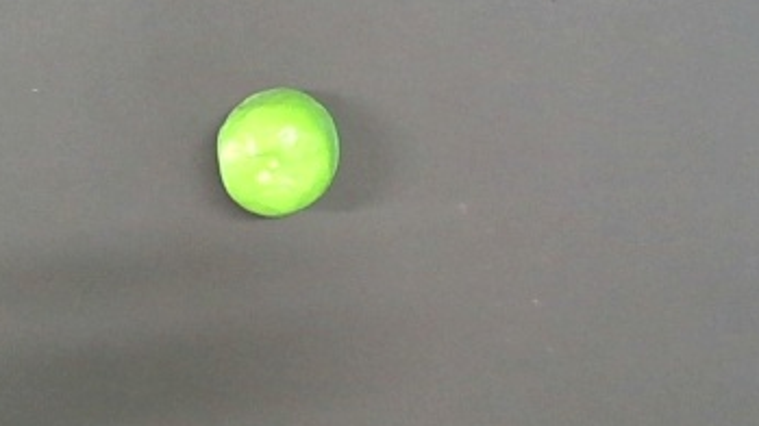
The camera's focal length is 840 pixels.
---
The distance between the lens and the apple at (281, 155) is 0.490 m.
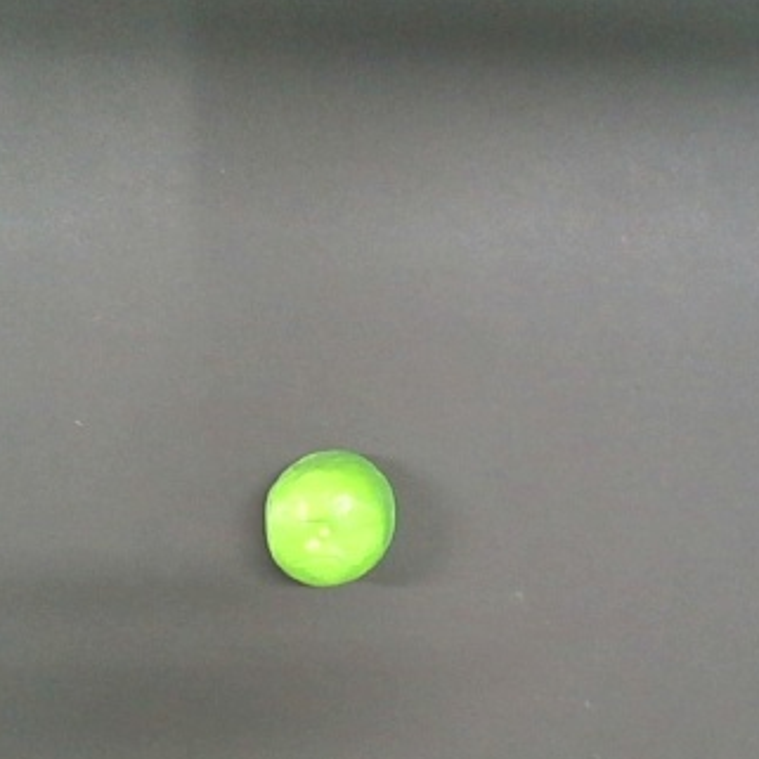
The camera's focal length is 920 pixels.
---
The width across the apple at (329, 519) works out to 0.075 m.
